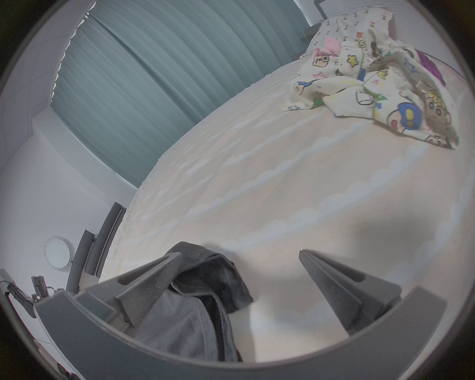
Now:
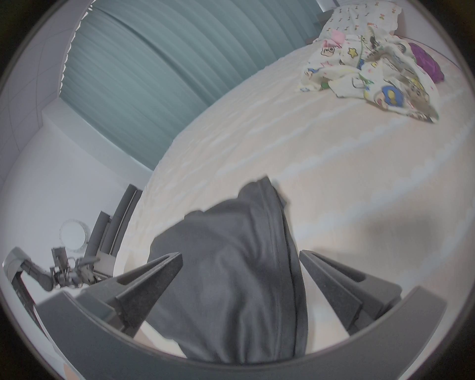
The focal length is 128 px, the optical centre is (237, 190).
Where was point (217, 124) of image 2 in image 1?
[197, 146]
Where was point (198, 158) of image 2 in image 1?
[173, 188]
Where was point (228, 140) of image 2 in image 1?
[204, 170]
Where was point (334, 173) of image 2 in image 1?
[339, 241]
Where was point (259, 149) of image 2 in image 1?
[236, 188]
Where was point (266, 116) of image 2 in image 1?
[247, 141]
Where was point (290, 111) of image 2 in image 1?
[276, 135]
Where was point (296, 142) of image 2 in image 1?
[283, 183]
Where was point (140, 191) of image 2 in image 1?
[125, 209]
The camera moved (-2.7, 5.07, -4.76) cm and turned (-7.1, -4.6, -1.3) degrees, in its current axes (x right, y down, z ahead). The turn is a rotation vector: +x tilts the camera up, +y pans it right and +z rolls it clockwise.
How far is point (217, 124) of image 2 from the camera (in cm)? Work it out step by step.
Same point in image 1: (197, 146)
Lens distortion: too large to triangulate
Depth by eye ≈ 49.6 cm
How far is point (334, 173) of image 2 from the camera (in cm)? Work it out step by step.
Same point in image 1: (339, 241)
Lens distortion: too large to triangulate
Depth by eye ≈ 12.4 cm
